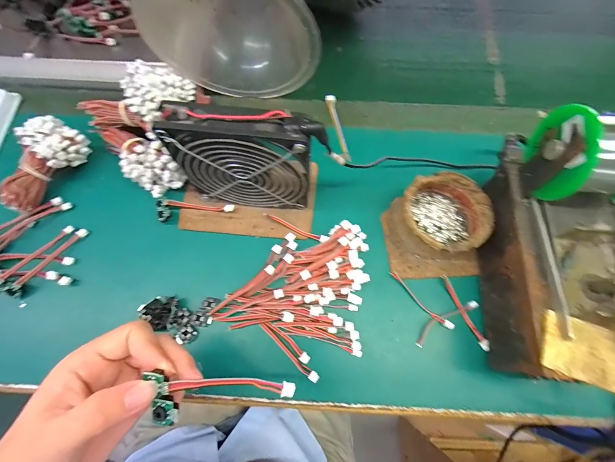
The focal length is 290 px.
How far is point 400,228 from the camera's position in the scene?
0.294m

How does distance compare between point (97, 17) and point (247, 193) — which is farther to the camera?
point (97, 17)

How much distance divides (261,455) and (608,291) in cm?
38.5

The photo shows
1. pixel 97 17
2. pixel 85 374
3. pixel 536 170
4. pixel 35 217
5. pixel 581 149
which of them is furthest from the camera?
pixel 97 17

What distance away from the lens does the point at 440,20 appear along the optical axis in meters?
0.428

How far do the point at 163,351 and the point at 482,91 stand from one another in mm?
481

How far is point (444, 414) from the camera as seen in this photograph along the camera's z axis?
256 mm

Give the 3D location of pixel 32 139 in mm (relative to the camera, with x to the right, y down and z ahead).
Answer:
(-287, -96, 297)

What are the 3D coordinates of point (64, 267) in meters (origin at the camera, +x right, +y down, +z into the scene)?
(-0.251, 0.038, 0.295)

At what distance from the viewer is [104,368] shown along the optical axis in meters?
0.173

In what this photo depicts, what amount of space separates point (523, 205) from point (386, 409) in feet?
0.713

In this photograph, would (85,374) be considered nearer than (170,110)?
Yes

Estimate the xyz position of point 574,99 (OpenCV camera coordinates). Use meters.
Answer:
(0.377, -0.185, 0.403)

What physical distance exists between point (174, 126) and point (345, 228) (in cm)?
17.7

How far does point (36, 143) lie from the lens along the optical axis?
11.64 inches

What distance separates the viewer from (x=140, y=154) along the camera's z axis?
0.968 feet

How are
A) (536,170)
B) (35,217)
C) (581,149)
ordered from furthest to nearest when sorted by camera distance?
1. (35,217)
2. (536,170)
3. (581,149)

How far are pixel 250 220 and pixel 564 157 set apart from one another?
0.276m

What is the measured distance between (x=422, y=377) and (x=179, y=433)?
0.305 meters

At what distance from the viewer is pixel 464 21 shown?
425 mm

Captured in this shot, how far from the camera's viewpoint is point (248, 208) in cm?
31.3

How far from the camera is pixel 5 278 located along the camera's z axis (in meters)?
0.281

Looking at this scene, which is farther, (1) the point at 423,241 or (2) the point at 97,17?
(2) the point at 97,17
